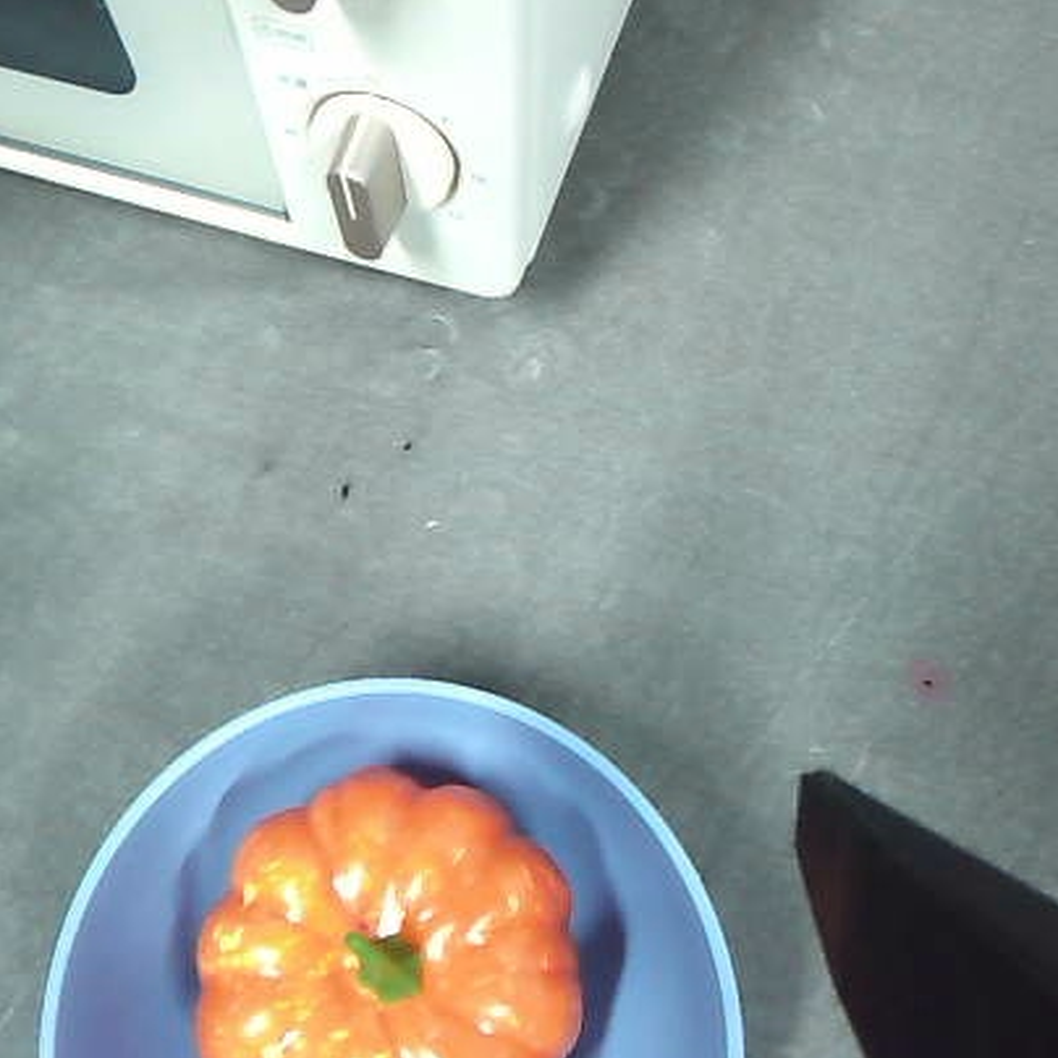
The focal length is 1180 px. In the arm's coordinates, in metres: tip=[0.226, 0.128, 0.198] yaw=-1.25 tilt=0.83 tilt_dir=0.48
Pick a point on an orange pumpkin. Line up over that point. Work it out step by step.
Orange pumpkin: pixel (388, 967)
Going straight down, the gripper lands at: (486, 943)
Gap right in the picture ≈ -0.018 m
Gap up in the picture ≈ -0.006 m
Picture right, in the arm's axes = (cos(yaw), sin(yaw)) = (cos(-1.25), sin(-1.25)) = (0.315, -0.949)
Picture up, in the arm's axes = (-sin(yaw), cos(yaw)) = (0.949, 0.315)
Move = gap right × picture right + gap up × picture up = -0.018 × (0.315, -0.949) + (-0.006) × (0.949, 0.315) = (-0.011, 0.015) m
Goal = tip + move = (0.226, 0.128) + (-0.011, 0.015) = (0.215, 0.143) m
Length of the move = √((-0.011)² + 0.015²) = 0.019 m
Lined up already (within 0.02 m)? 0.019 < 0.02, so yes
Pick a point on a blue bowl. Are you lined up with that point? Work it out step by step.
Blue bowl: pixel (147, 878)
Going straight down, the gripper lands at: (486, 943)
Gap right in the picture ≈ -0.074 m
Gap up in the picture ≈ 0.015 m
Picture right, in the arm's axes = (cos(yaw), sin(yaw)) = (cos(-1.25), sin(-1.25)) = (0.315, -0.949)
Picture up, in the arm's axes = (-sin(yaw), cos(yaw)) = (0.949, 0.315)
Move = gap right × picture right + gap up × picture up = -0.074 × (0.315, -0.949) + 0.015 × (0.949, 0.315) = (-0.009, 0.075) m
Goal = tip + move = (0.226, 0.128) + (-0.009, 0.075) = (0.217, 0.203) m
Length of the move = √((-0.009)² + 0.075²) = 0.076 m
Lined up (within 0.02 m)? 0.076 ≥ 0.02, so no
